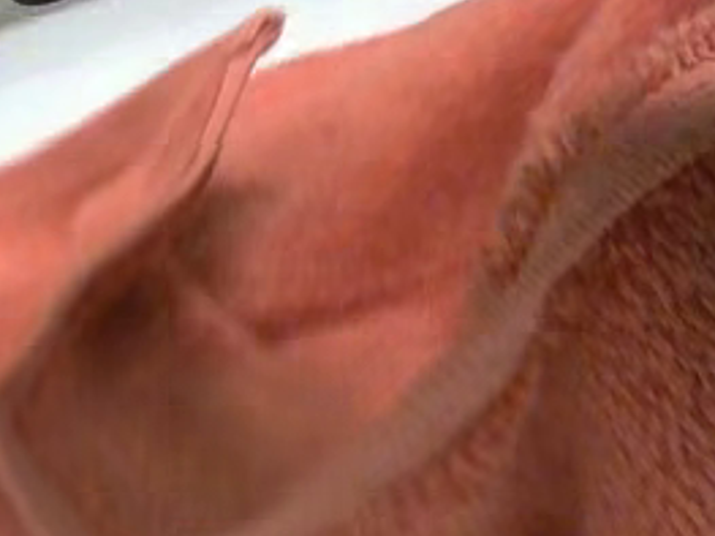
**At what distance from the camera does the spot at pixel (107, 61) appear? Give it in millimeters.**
557 mm

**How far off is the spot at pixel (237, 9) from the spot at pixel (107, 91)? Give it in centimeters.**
14.1 cm

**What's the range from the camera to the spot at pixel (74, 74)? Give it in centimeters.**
54.7 cm

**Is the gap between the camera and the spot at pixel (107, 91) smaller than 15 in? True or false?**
false

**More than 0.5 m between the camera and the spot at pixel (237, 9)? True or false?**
true

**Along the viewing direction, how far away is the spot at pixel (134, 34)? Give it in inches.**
24.1 in

